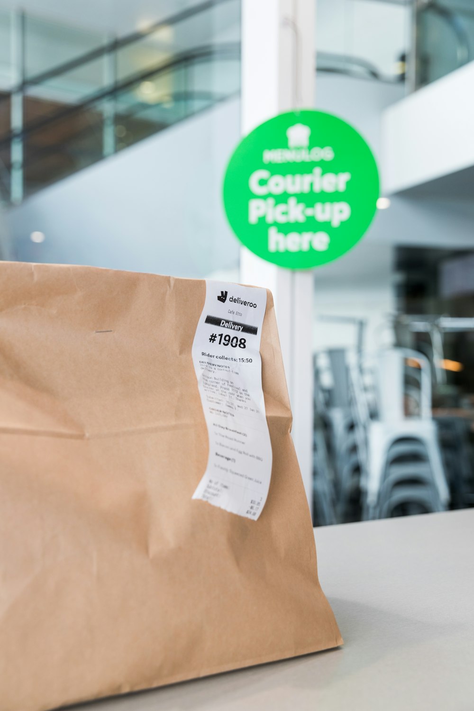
Along the camera's viewing axis, the white receipt is 38 inches out.
From where the picture was taken, pixel (148,482) is about 37 inches away.
Pixel (155,579) has a depth from the camera of 36 inches.
The distance between the lens and pixel (135,490) is 37 inches.
The estimated distance from the white receipt at (233,397) to pixel (148,482) is 4 inches.
A string stretched from pixel (155,579) to pixel (77,368) would measure 8 inches.
The camera sees pixel (77,368) at a depth of 37 inches.
